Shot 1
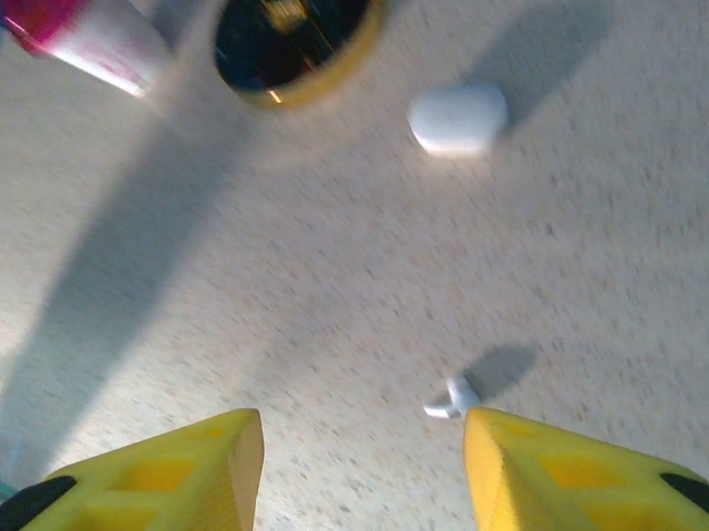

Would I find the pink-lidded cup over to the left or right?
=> left
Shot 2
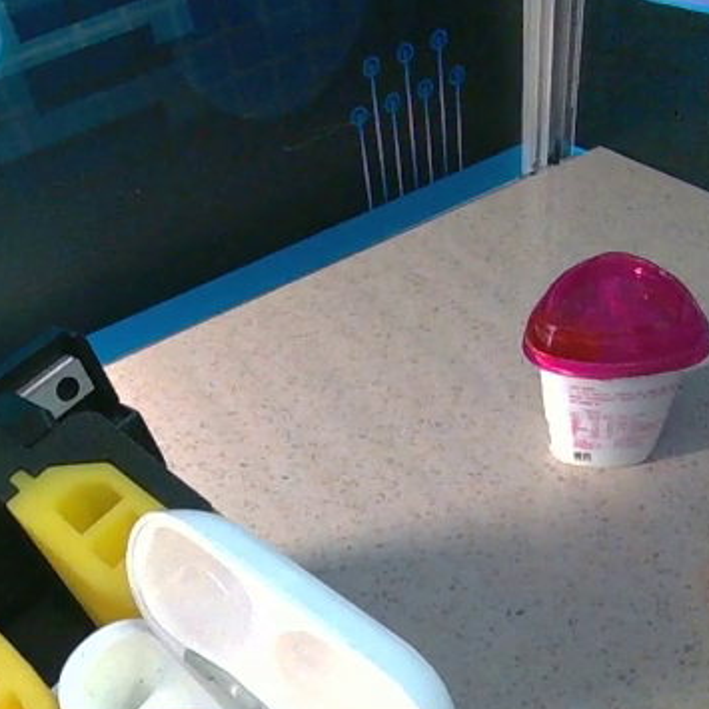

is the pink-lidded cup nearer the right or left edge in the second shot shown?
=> right
